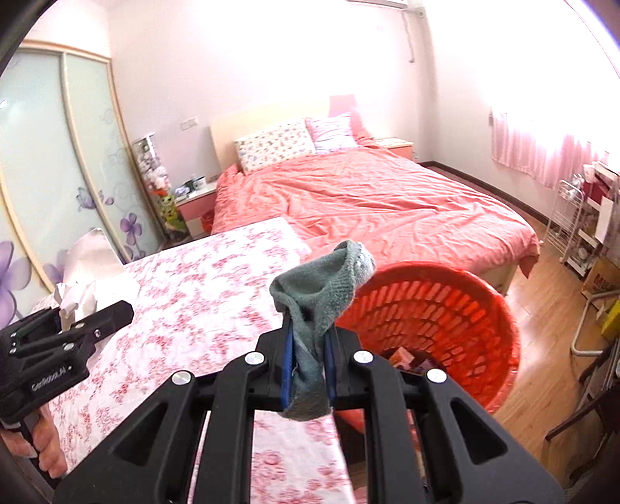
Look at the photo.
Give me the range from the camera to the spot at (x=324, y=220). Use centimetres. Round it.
103
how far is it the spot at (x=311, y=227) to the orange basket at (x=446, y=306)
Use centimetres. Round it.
72
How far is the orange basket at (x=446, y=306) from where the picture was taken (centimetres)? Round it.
36
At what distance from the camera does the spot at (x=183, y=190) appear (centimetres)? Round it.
191
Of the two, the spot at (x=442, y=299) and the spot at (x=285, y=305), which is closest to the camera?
spot at (x=285, y=305)
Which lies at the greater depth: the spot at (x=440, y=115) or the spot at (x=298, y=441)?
spot at (x=440, y=115)
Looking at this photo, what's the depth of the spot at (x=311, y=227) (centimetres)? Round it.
101
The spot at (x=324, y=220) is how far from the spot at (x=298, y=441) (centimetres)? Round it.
92
